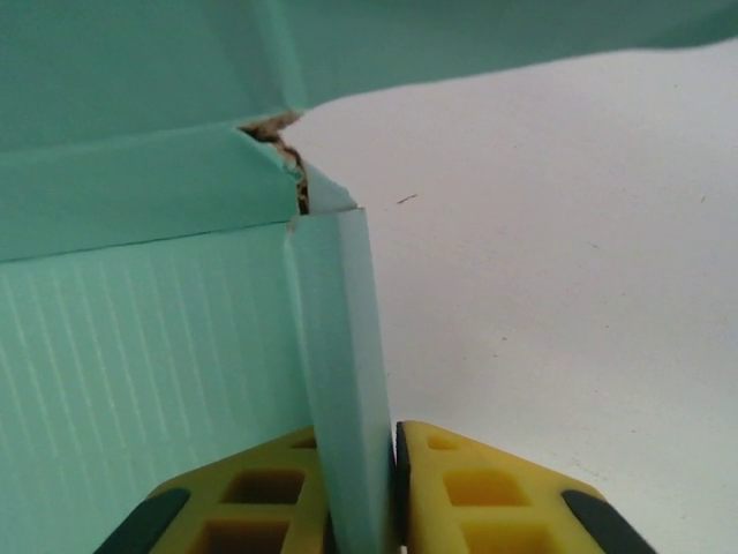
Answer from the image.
* **sensor-to-surface at column 575, row 317 distance:** 15.9cm
* **depth at the surface at column 686, row 442:** 15.4cm
* **distance camera to the surface at column 578, row 409:** 15.7cm
* **the surface at column 206, row 531 distance to camera:** 5.8cm
* **the surface at column 213, row 255 distance from viewpoint:** 10.7cm
* **range to the surface at column 399, row 150:** 16.8cm
* **3D dist the surface at column 686, row 442 to the surface at column 645, row 336:** 3.9cm
* **the surface at column 645, row 336 observed depth:** 15.7cm
